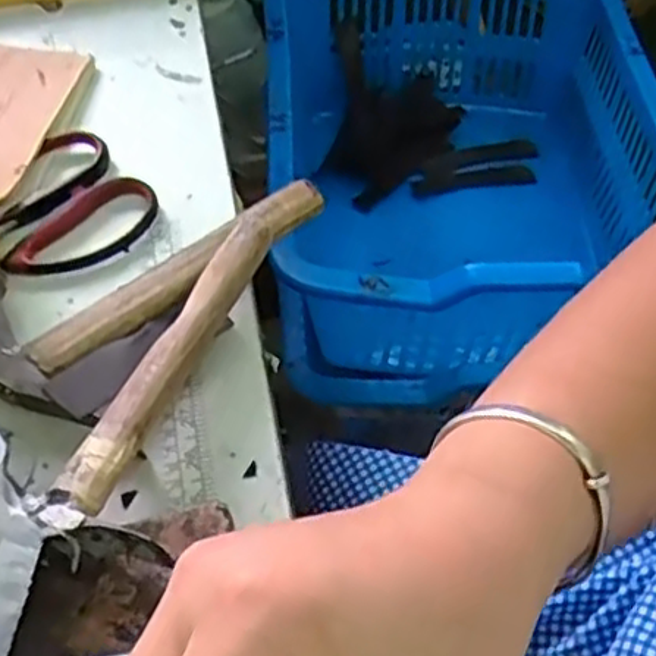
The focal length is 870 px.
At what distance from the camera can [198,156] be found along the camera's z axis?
1.873ft

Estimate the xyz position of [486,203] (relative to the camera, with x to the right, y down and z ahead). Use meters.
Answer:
(0.189, -0.147, 1.034)

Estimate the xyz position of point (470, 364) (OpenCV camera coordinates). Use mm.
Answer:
(129, 34, 781)

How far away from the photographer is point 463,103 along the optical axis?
3.700ft

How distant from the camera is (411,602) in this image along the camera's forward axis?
6.95 inches

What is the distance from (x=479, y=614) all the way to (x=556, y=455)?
0.202 ft

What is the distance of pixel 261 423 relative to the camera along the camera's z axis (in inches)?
18.34

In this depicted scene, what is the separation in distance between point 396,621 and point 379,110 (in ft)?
3.066

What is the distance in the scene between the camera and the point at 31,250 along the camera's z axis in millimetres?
527

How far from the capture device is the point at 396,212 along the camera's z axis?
99.3 centimetres

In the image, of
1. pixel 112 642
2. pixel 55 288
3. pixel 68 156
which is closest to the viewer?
pixel 112 642

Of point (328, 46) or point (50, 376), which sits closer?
point (50, 376)

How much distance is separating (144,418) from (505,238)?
695 millimetres

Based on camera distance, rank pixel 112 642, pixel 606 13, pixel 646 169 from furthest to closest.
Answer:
pixel 606 13, pixel 646 169, pixel 112 642

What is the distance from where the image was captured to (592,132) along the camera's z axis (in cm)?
103.8

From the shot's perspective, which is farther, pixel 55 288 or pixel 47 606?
pixel 55 288

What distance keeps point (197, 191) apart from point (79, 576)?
0.256 m

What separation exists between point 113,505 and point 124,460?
4.7cm

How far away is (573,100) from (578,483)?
0.931 m

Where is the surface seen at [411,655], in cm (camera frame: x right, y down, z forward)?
(1.7, 6.8, 17.4)

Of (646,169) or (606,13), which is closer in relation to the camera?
(646,169)

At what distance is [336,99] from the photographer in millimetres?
1101

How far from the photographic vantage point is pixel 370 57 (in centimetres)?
107.1
